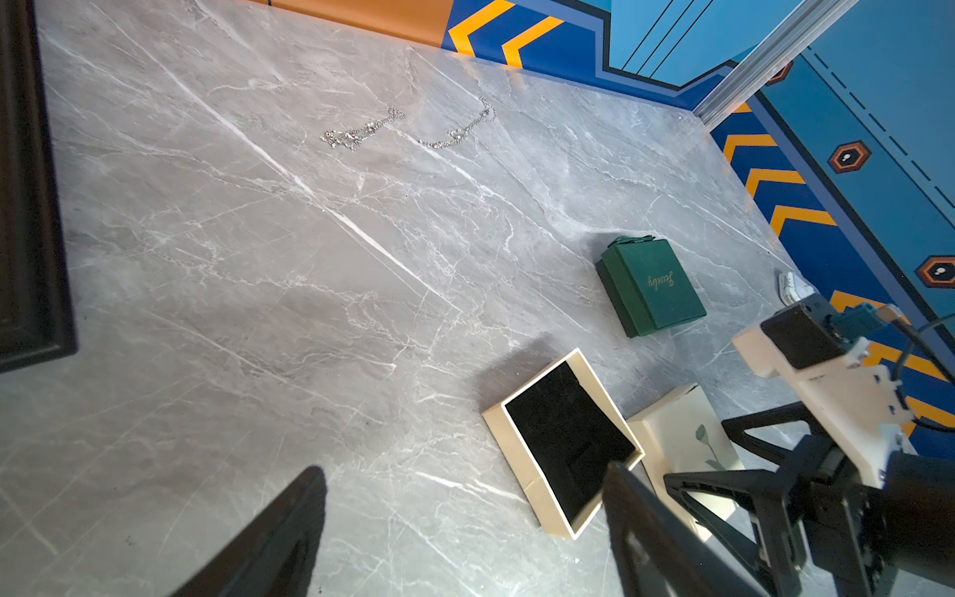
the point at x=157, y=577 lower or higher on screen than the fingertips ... lower
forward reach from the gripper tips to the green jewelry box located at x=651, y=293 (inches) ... 8.7
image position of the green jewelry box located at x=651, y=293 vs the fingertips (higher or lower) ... higher
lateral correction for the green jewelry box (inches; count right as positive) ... +6.9
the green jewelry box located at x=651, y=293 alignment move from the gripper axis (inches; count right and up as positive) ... [+6.9, -2.2]
